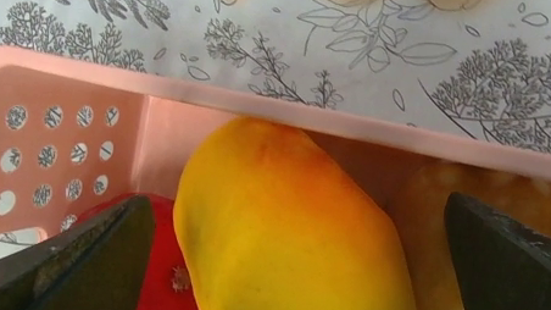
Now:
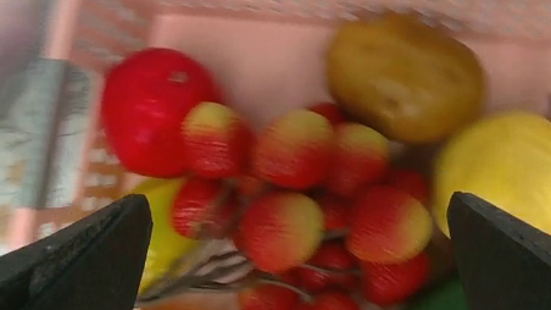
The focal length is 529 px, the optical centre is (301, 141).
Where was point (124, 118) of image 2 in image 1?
out of view
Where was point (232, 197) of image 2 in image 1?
out of view
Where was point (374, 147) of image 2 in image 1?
out of view
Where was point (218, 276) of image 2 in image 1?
out of view
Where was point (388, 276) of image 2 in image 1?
out of view
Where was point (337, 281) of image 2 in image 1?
out of view
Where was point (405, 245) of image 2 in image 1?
out of view
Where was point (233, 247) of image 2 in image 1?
out of view
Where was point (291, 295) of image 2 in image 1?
out of view
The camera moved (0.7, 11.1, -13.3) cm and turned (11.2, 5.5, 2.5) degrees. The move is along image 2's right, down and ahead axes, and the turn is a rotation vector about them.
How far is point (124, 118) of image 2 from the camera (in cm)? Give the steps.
Same point in image 1: out of view, so can't triangulate
Estimated depth ~ 28.0 cm
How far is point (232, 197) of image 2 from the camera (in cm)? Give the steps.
Same point in image 1: out of view, so can't triangulate
Estimated depth ~ 26.7 cm
